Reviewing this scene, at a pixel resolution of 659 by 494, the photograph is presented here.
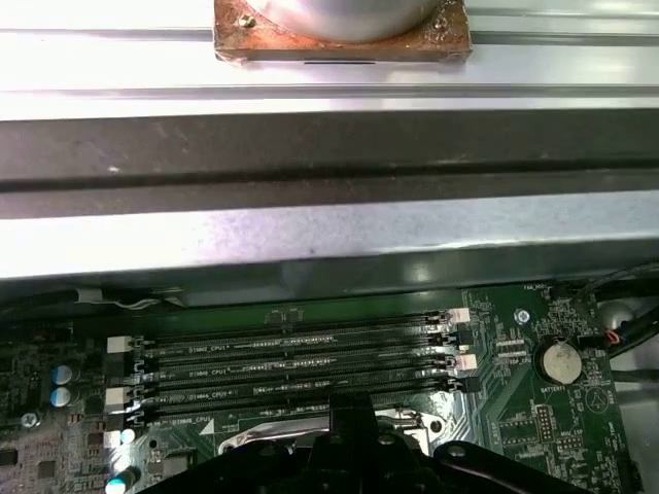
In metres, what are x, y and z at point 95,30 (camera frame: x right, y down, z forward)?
(-0.134, -0.128, 0.234)

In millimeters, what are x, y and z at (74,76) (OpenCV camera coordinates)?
(-142, -98, 227)

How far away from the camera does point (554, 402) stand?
7.80 inches

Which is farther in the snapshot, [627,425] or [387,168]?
[627,425]

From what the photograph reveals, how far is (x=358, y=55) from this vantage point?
24.6 centimetres

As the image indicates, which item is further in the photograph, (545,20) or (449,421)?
(545,20)

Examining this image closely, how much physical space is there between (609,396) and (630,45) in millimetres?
232

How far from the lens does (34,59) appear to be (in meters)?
0.226

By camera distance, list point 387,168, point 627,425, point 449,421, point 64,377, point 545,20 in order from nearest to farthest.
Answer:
point 387,168, point 64,377, point 449,421, point 627,425, point 545,20

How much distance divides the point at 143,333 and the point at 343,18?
197 mm

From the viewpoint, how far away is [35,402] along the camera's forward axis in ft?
0.569

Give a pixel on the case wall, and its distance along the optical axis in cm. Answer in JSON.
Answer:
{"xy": [330, 232], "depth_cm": 4.9}

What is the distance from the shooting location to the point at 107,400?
0.528 feet

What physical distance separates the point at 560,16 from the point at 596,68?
0.141 feet

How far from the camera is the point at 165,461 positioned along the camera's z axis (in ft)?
0.553

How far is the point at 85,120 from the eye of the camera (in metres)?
0.047

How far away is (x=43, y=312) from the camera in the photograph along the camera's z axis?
0.162 m

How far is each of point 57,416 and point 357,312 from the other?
0.455 ft
